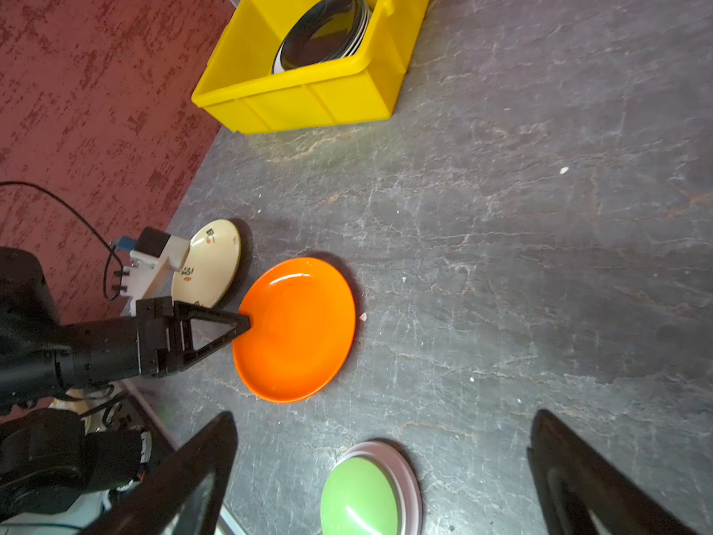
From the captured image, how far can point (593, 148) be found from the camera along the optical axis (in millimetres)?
261

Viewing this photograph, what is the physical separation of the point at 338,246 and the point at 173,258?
0.598ft

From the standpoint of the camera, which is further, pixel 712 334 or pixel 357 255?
pixel 357 255

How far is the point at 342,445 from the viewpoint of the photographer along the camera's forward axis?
29.9 cm

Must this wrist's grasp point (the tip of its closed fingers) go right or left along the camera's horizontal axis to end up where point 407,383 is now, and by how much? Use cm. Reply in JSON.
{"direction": "right", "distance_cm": 4.4}

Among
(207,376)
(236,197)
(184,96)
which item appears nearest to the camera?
(207,376)

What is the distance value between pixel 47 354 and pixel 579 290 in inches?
17.41

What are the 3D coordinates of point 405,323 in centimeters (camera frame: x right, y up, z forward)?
(5.1, -5.3, 30.4)

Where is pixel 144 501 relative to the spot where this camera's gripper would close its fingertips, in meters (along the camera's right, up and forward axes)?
(-0.052, 0.001, -0.025)

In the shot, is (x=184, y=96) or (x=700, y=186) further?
(x=184, y=96)

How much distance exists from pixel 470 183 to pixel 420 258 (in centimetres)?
9.4

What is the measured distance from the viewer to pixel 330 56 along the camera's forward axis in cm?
42.7

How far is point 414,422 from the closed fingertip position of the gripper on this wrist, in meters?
0.199

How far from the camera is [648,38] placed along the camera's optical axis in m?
0.264

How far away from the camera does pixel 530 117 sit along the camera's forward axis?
30.2 cm

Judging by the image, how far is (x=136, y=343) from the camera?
0.298m

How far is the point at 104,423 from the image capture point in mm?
487

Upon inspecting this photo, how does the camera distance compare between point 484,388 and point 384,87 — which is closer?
point 484,388

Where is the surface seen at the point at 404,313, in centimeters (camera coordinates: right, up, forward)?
(5.1, -4.4, 30.8)

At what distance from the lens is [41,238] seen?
54.6 centimetres

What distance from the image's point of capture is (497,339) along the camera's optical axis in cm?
25.5

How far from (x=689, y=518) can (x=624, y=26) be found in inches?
15.49

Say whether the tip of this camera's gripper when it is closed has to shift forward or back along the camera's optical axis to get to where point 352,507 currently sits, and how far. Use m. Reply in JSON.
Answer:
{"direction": "forward", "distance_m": 0.146}

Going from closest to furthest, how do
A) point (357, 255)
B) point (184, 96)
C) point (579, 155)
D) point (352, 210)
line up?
point (579, 155) → point (357, 255) → point (352, 210) → point (184, 96)

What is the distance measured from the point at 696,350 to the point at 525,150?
204 millimetres

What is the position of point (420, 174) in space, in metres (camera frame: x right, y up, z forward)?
(0.078, 0.105, 0.352)

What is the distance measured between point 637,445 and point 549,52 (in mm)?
358
